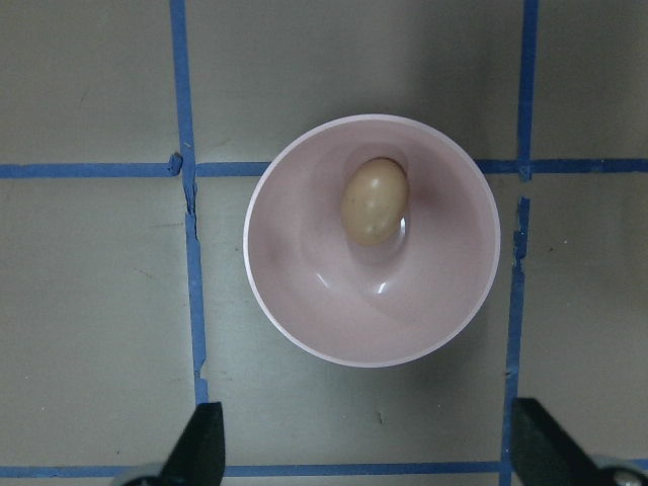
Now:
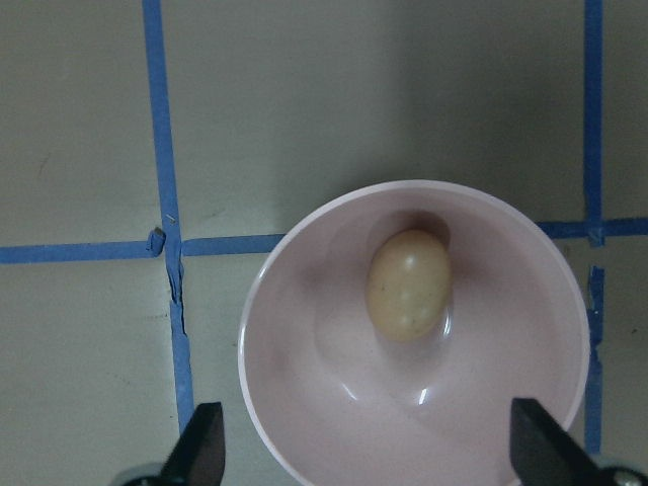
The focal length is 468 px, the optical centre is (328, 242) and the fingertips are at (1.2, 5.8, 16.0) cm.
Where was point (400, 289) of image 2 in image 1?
[366, 202]
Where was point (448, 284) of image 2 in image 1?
[403, 201]
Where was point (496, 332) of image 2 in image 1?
[439, 242]
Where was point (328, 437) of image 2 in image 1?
[308, 312]
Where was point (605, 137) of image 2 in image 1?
[536, 92]
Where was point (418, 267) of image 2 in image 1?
[381, 186]
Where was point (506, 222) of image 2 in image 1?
[447, 151]
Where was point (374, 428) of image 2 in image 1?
[342, 309]
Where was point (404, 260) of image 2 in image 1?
[371, 180]
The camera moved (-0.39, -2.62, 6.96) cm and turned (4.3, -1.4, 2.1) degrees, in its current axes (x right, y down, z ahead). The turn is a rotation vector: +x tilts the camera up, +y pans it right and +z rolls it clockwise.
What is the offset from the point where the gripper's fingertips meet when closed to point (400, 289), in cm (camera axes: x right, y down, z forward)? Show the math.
Same point in image 1: (366, 202)
Lens distortion: small
With the camera's turn undone = (366, 202) rotated by (-4.3, 1.4, -2.1) degrees = (377, 236)
Parallax in y = 236 − 289 = -53 px
Pixels from centre = 236 − 242 = -6 px
Depth = (focal length × move down − pixels from centre × move ahead) ÷ parallax = (468 × (-2.62) − (-6) × 6.96) ÷ (-53) = (-1226.16 − (-41.76)) ÷ (-53) = -1184.4 ÷ (-53) = 22.3 cm
Right of the camera = (x − centre x) × depth ÷ focal length = (400 − 328) × 22.3 ÷ 468 = 3.4 cm
Down from the camera = (y − centre y) × depth ÷ focal length = (289 − 242) × 22.3 ÷ 468 = 2.2 cm
From the fingertips = (right, down, depth) − fingertips = (3.4, 2.2, 22.3) − (1.2, 5.8, 16.0) = (2.2, -3.6, 6.3) cm
Between the fingers? no
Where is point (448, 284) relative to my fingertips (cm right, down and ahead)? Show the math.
Same point in image 1: (403, 201)
Lens distortion: small
With the camera's turn undone = (403, 201) rotated by (-4.3, 1.4, -2.1) degrees = (414, 233)
Parallax in y = 233 − 284 = -51 px
Pixels from centre = 233 − 242 = -9 px
Depth = (focal length × move down − pixels from centre × move ahead) ÷ parallax = (468 × (-2.62) − (-9) × 6.96) ÷ (-51) = (-1226.16 − (-62.64)) ÷ (-51) = -1163.52 ÷ (-51) = 22.8 cm
Right of the camera = (x − centre x) × depth ÷ focal length = (448 − 328) × 22.8 ÷ 468 = 5.8 cm
Down from the camera = (y − centre y) × depth ÷ focal length = (284 − 242) × 22.8 ÷ 468 = 2.0 cm
From the fingertips = (right, down, depth) − fingertips = (5.8, 2.0, 22.8) − (1.2, 5.8, 16.0) = (4.6, -3.8, 6.8) cm
Between the fingers? no
